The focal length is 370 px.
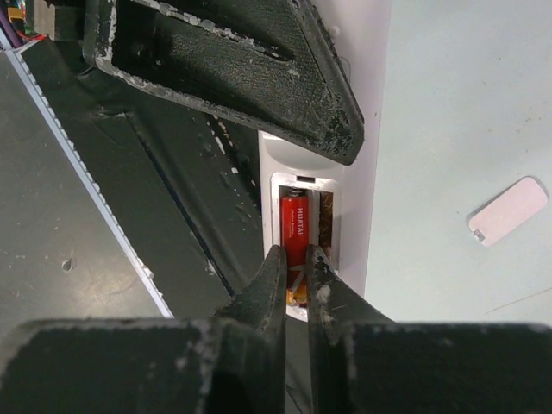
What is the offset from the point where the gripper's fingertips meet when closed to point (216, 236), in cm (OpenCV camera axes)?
(-6.0, 0.8, 17.5)

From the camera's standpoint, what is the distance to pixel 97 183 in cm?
33.7

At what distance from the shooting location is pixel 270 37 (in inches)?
4.19

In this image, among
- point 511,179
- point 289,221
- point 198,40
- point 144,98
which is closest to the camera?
point 198,40

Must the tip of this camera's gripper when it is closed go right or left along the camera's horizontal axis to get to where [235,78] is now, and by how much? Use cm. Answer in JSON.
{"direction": "left", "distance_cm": 2.1}

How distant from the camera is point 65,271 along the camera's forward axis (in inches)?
14.04

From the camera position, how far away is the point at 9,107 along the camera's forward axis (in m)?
0.345

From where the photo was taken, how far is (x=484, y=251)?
28.5 cm

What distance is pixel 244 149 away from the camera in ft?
1.023

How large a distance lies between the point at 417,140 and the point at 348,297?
0.229m

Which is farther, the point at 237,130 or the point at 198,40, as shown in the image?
the point at 237,130

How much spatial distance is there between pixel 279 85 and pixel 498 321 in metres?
0.286

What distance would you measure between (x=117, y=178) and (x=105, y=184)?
1.3 cm

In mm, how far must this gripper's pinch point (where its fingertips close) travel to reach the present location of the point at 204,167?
189

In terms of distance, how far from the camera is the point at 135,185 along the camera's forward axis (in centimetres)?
33.0

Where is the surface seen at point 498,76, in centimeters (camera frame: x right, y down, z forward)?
(16.6, -9.8, 26.6)

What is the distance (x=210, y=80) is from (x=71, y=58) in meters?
0.273

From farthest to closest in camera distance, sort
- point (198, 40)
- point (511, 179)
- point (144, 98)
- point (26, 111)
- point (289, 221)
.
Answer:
point (26, 111) → point (144, 98) → point (511, 179) → point (289, 221) → point (198, 40)

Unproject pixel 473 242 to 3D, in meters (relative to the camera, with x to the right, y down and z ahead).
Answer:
(0.157, 0.029, 0.285)

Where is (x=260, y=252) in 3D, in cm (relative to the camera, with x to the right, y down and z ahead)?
(-1.2, 3.9, 31.9)

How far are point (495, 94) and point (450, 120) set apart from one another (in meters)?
0.037

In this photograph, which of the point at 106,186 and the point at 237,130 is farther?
the point at 106,186

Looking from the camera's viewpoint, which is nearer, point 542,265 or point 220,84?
point 220,84

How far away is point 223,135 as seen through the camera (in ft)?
1.028

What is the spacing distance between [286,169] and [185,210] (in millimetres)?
210

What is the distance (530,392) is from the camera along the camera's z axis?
2.9 centimetres

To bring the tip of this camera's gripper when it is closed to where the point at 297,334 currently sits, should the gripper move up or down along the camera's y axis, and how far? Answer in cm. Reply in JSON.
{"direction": "down", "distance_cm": 9.3}
